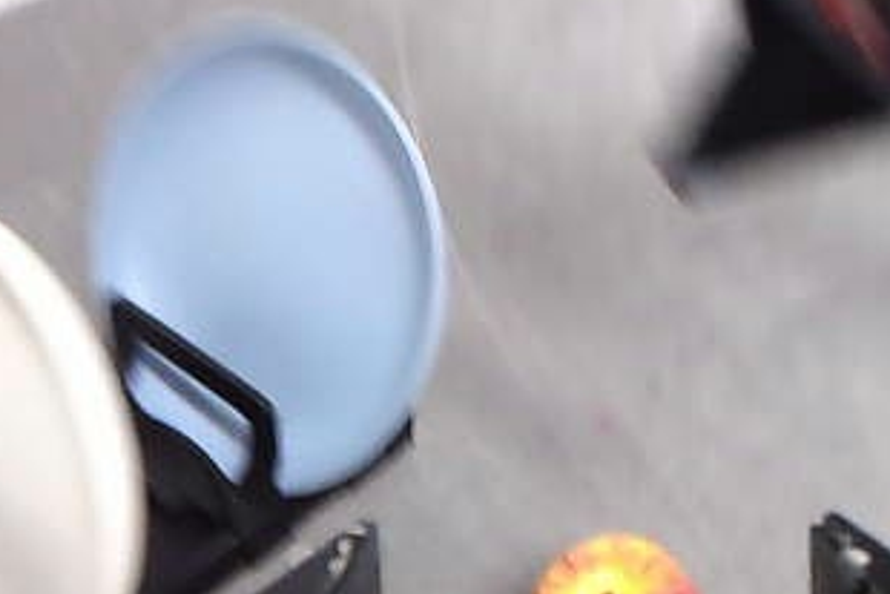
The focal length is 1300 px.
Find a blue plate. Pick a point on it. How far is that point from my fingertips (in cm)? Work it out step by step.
Where the fingertips would meet: at (597, 563), depth ≈ 13.3 cm
Blue plate: at (268, 213), depth ≈ 58.7 cm
Forward = object depth - fingertip depth = 58.7 - 13.3 = 45.4 cm
Right of the fingertips ≈ -14.9 cm
Down from the fingertips ≈ -6.6 cm
Total distance = sqrt(forward^2 + right^2 + down^2) = sqrt(45.4^2 + (-14.9)^2 + (-6.6)^2) = 48.2 cm
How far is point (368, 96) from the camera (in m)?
0.55
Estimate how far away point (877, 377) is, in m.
0.69
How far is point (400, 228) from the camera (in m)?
0.55
